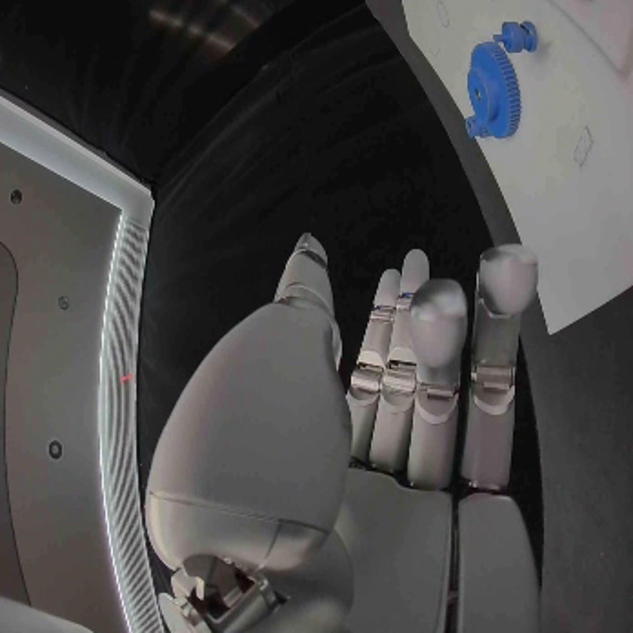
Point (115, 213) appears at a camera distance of one hundred fourteen centimetres.
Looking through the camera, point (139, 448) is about one hundred six centimetres away.
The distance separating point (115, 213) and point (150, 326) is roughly sixty-one centimetres.
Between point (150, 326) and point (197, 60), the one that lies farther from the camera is point (150, 326).
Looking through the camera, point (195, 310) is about ninety centimetres away.
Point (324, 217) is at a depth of sixty-three centimetres.
